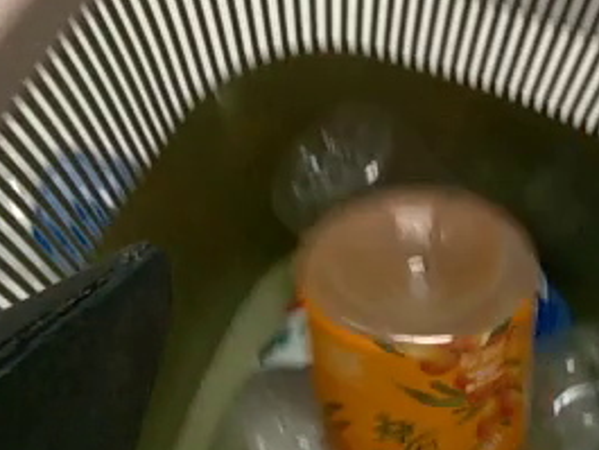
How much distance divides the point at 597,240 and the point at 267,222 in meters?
0.157

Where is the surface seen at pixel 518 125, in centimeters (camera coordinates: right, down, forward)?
(8.7, -4.0, 34.4)

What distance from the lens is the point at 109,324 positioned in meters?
0.130

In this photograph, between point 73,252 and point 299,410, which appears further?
point 299,410

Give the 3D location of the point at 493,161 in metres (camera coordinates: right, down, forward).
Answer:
(0.083, -0.027, 0.370)

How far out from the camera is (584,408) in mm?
369

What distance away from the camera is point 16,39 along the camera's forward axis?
238mm

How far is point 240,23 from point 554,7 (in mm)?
111

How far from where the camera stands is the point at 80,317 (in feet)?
0.395

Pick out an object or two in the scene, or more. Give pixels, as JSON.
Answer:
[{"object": "orange bottle", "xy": [421, 392]}]

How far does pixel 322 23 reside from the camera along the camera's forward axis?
12.89 inches

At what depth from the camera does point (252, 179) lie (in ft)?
1.300

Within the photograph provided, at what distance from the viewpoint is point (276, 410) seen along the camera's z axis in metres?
0.389

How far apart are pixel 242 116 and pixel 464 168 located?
97 mm

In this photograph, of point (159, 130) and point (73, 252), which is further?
point (159, 130)

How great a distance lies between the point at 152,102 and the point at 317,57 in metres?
0.069

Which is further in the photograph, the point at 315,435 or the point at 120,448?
the point at 315,435

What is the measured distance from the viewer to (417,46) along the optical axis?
1.078 feet
